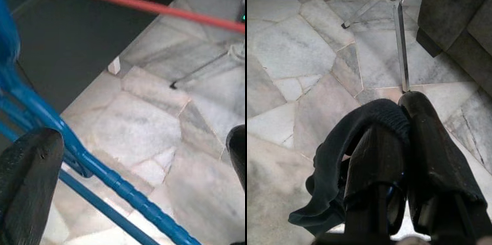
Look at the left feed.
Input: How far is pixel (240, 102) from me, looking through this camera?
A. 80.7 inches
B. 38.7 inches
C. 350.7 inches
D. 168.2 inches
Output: B. 38.7 inches
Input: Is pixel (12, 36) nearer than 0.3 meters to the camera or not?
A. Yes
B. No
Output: A. Yes
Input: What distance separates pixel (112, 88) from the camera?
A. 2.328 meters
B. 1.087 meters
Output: B. 1.087 meters
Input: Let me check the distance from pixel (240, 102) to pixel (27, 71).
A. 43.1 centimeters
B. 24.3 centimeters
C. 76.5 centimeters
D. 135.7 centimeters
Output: C. 76.5 centimeters
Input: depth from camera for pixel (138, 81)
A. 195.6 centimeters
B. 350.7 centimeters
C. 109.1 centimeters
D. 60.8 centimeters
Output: C. 109.1 centimeters
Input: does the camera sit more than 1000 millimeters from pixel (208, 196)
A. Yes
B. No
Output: B. No
